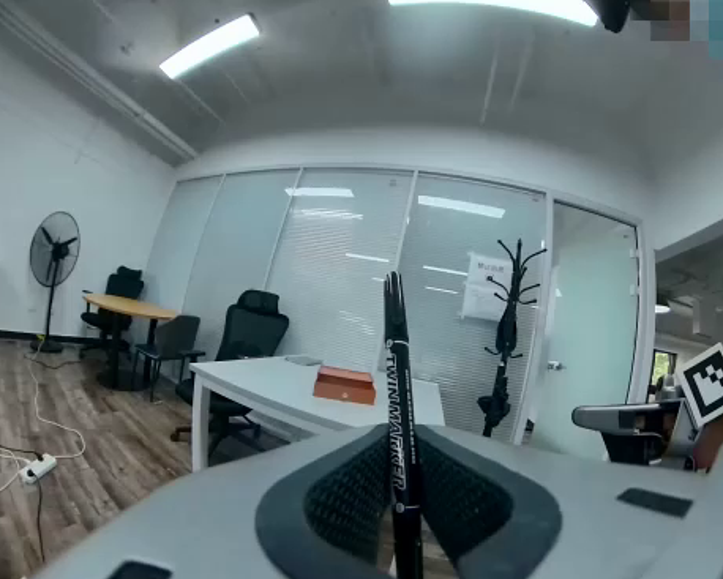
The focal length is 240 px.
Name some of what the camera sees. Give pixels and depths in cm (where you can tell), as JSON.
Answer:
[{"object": "marker pen", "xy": [397, 425], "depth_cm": 9.6}, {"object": "box", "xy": [346, 385]}]

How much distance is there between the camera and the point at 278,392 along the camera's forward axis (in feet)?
2.744

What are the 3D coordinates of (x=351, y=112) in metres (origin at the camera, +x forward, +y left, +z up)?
(2.289, 0.164, 1.896)

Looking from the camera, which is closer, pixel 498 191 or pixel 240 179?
pixel 498 191

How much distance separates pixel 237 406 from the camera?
130.0cm

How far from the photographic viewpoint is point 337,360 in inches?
69.90

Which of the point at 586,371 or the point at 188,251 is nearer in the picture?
the point at 586,371

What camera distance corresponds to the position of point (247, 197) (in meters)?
2.419

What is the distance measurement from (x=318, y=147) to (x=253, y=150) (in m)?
0.890

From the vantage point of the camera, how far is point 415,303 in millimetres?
1700

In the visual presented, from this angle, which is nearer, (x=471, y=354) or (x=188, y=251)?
(x=471, y=354)

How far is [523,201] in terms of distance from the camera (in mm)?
1617

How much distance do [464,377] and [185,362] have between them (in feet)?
8.478

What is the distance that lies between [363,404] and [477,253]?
136.9cm

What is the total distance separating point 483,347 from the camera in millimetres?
1494

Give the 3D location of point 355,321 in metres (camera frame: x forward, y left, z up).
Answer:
(1.795, 0.045, -0.238)

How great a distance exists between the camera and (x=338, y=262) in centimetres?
194.1

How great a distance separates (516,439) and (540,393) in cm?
38.8
